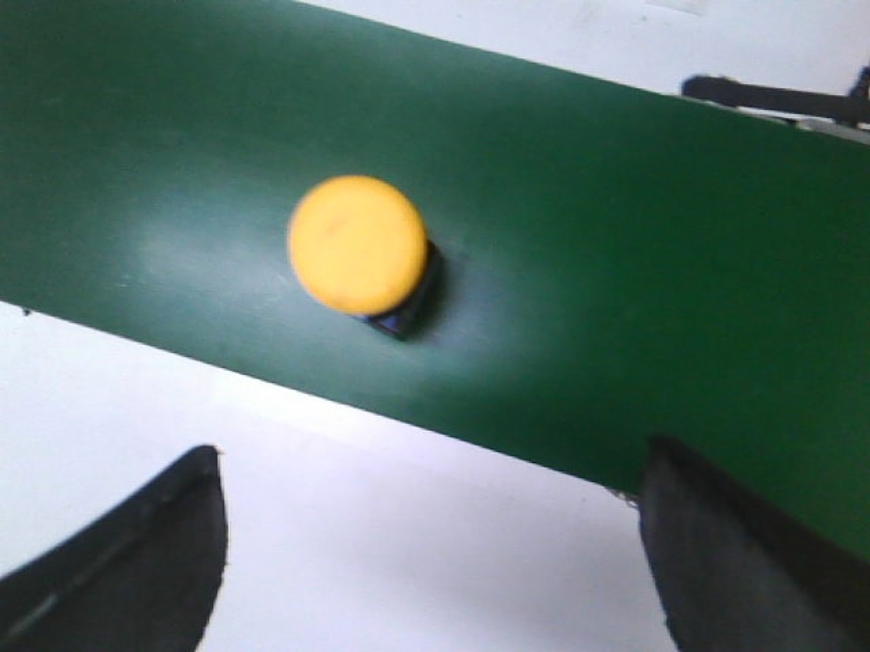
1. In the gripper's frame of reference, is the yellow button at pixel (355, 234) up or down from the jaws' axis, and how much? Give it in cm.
up 3.0
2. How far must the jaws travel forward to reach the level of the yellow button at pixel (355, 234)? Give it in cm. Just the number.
6.5
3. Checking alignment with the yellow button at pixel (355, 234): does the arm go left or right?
left
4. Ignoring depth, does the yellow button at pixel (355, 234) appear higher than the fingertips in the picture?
yes
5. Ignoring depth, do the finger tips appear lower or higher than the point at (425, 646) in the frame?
higher
